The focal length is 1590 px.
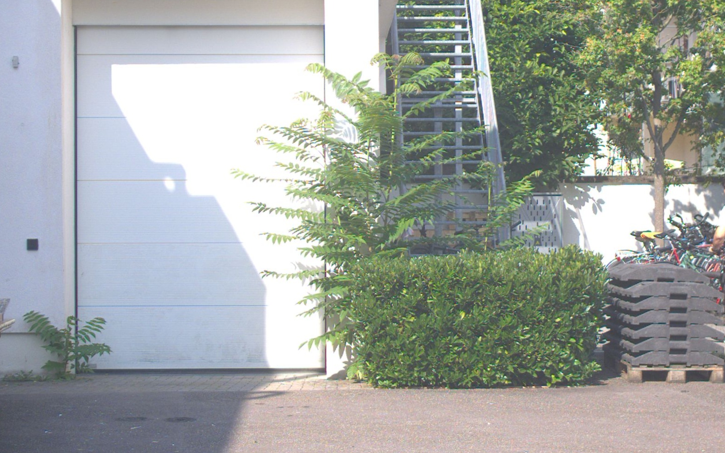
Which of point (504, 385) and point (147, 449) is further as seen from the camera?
point (504, 385)

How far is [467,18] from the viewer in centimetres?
2240

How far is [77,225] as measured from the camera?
586 inches

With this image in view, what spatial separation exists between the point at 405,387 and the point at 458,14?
13.9 m

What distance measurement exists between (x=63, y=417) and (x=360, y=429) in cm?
212

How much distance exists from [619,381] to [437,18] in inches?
386

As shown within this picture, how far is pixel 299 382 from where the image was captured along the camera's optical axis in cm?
1480

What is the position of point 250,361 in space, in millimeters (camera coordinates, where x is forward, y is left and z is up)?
(15584, 1097, -1309)

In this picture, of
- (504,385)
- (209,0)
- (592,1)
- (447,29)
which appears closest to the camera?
(504,385)

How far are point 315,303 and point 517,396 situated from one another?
228 cm

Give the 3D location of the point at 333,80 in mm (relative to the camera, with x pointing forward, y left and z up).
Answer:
(15566, 279, 1421)

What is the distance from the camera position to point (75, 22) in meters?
14.9

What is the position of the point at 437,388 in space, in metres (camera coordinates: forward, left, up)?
(13.05, -0.62, -1.31)

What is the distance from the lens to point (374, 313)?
42.5 feet

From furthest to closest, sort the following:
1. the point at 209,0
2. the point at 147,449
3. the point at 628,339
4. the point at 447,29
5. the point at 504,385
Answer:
1. the point at 447,29
2. the point at 209,0
3. the point at 628,339
4. the point at 504,385
5. the point at 147,449

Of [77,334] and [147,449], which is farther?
[77,334]

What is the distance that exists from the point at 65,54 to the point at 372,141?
297cm

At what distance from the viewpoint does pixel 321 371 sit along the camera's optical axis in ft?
51.2

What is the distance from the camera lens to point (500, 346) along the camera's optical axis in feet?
42.1

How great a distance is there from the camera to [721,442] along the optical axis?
34.5 feet

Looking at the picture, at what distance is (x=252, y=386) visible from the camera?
46.2ft

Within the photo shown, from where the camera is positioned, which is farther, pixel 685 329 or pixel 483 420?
pixel 685 329

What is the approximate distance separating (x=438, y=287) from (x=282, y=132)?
3.18 metres
